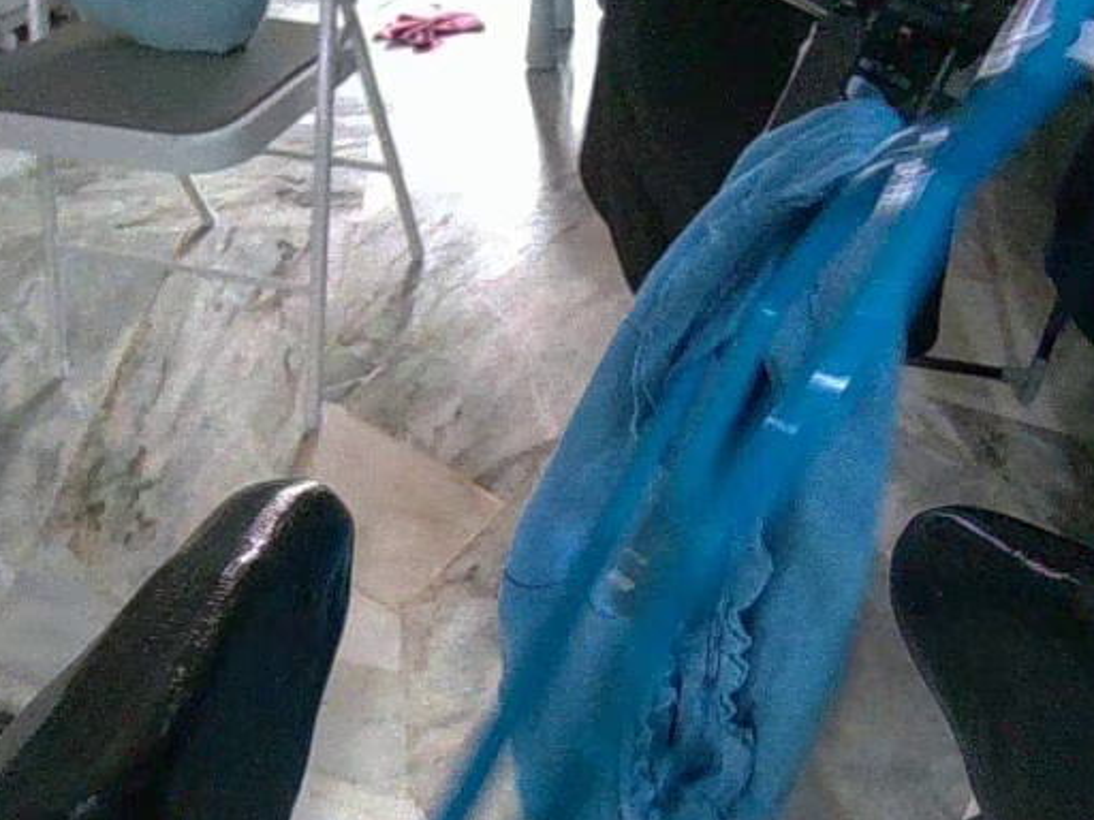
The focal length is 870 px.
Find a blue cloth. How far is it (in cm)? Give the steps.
Pixel: (178, 11)
Edges: (80, 11), (263, 11)
Size in the image = 263 - 80 = 183 px
Physical size ~ 23.0 cm
Distance = focal length * physical size / size in the image = 870 * 23.0 / 183 = 109.3 cm
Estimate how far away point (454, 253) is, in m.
1.437
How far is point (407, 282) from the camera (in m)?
1.378
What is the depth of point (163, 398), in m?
1.203
